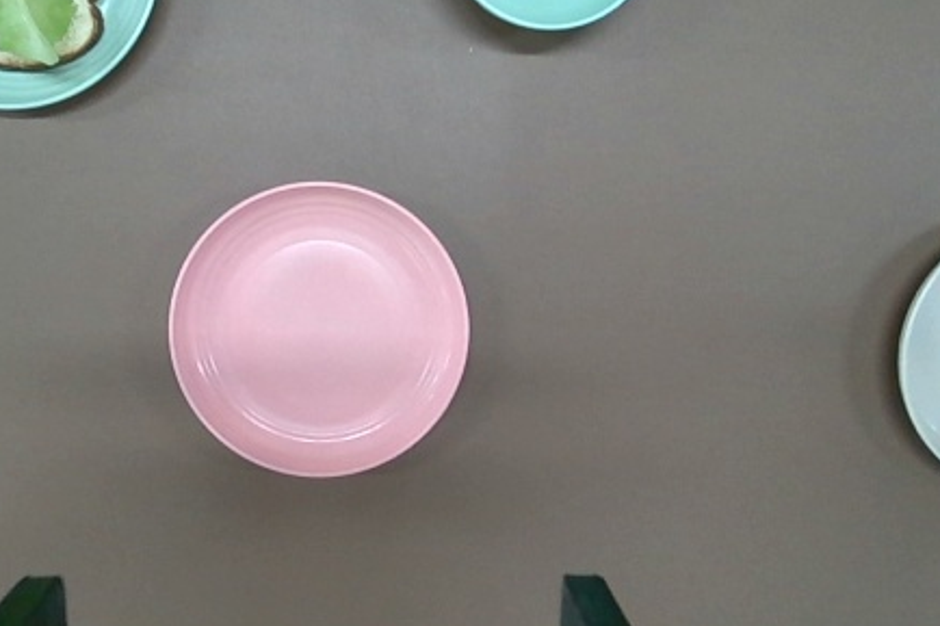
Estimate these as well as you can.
Question: from the fingertips, is the pink plate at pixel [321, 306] under 20 cm away
Options: No | Yes
Answer: No

